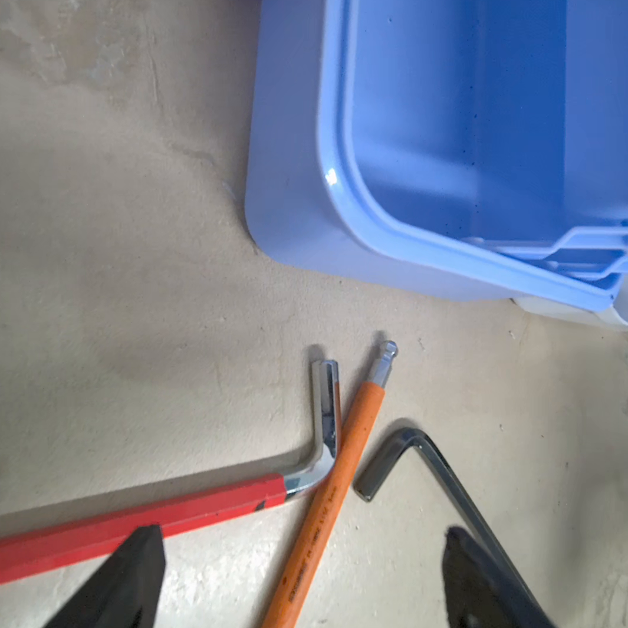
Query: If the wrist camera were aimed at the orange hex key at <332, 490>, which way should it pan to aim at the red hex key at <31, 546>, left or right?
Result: Left.
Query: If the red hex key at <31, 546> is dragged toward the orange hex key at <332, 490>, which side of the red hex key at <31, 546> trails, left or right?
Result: Left.
